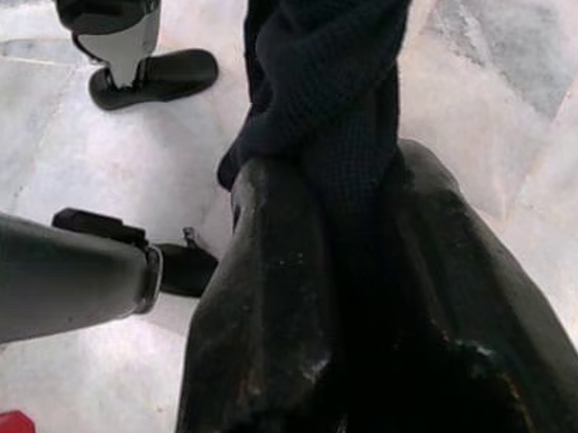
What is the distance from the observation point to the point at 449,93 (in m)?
0.842

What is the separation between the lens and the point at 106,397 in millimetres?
786

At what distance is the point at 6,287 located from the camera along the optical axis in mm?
288

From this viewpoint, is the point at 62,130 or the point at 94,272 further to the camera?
the point at 62,130

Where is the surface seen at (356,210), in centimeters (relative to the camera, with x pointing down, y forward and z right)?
(-0.1, 7.3, 0.9)

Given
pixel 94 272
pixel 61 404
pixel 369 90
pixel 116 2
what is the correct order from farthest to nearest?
1. pixel 61 404
2. pixel 116 2
3. pixel 94 272
4. pixel 369 90

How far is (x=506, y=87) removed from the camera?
84.4 centimetres

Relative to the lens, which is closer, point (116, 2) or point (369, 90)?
point (369, 90)

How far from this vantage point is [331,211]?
2.87 inches

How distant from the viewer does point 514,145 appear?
2.739ft

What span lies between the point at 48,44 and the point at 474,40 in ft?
2.140

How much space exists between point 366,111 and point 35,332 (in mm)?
314

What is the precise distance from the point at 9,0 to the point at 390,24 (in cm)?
98.0

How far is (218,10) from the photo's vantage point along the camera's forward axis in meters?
0.853

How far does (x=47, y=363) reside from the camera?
789 millimetres

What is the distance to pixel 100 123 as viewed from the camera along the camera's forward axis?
2.779ft

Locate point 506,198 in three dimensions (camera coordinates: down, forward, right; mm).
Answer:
(-26, 827, 317)

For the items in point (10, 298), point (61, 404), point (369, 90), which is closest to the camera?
point (369, 90)

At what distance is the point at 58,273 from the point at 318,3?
12.02 inches

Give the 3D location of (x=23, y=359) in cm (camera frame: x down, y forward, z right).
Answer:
(20.0, 78.9, -37.3)

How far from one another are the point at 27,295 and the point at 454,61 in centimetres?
72.3

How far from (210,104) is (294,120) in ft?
2.600

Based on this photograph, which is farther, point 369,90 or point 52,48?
point 52,48
